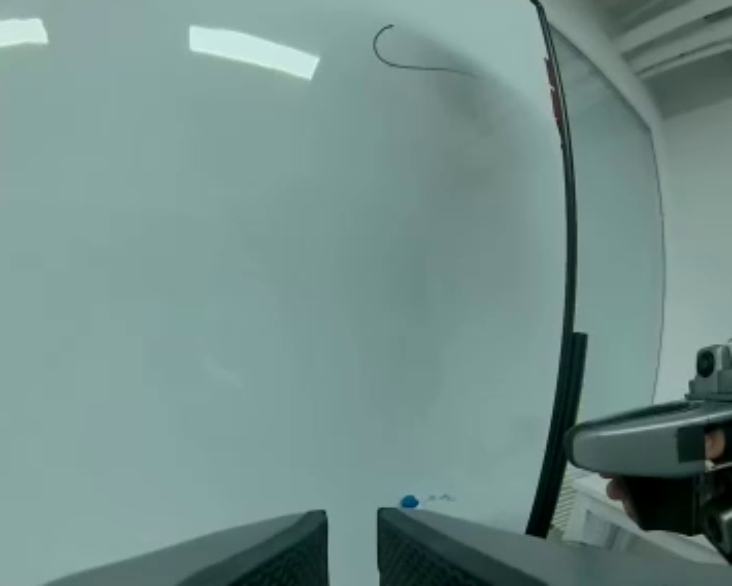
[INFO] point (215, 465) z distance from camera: 6.7 inches
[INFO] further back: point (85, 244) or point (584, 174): point (584, 174)
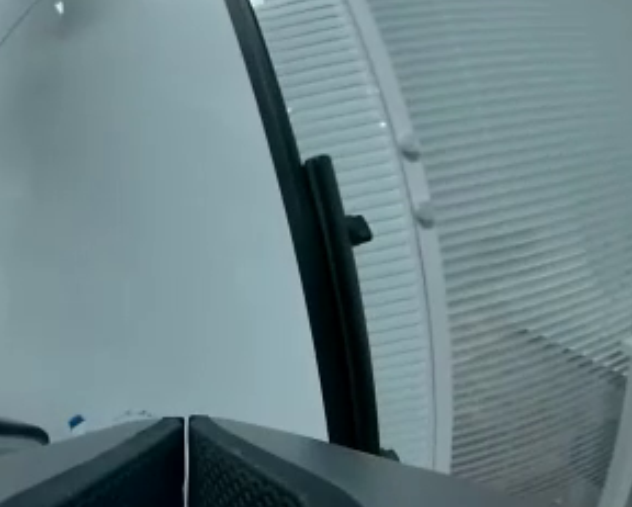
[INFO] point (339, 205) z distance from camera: 9.5 inches
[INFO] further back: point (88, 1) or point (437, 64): point (437, 64)
